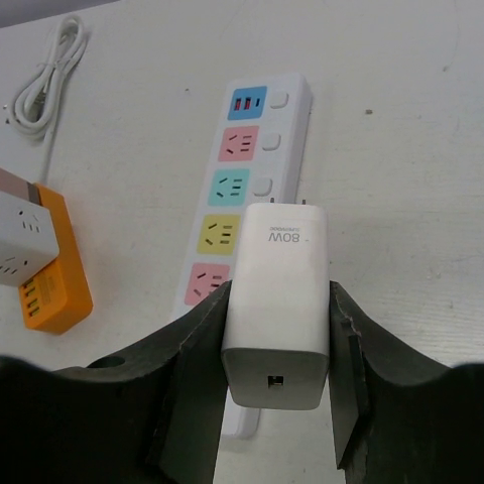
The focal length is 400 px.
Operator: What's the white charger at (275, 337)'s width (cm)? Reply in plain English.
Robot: roughly 3.0 centimeters
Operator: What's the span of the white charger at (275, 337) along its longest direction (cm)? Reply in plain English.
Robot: close to 7.1 centimeters
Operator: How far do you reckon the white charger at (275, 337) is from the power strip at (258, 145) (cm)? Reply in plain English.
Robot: Straight line: 25.1 centimeters.
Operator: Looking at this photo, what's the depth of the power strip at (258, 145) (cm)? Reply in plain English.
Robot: Roughly 33.4 centimeters.
